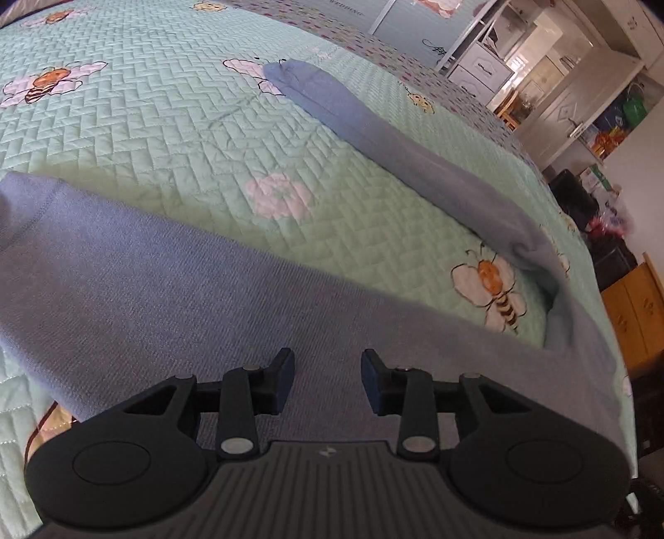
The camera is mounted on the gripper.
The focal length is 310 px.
- Could you estimate how far pixel (99, 237) is from the camera?
a: 69 millimeters b: 306 millimeters c: 645 millimeters d: 146 millimeters
- d
- What's nearer the camera in this picture, pixel (165, 176) or pixel (130, 328)?
a: pixel (130, 328) b: pixel (165, 176)
- a
- How far does the camera sit from pixel (491, 122)?
a: 564 millimeters b: 308 millimeters c: 1034 millimeters
- c
- What's the distance to pixel (580, 283) from the camera position?
a: 288 millimeters b: 162 millimeters c: 919 millimeters d: 515 millimeters
- d
- depth from camera for pixel (148, 299)
a: 249 millimeters b: 84 millimeters c: 145 millimeters
- c
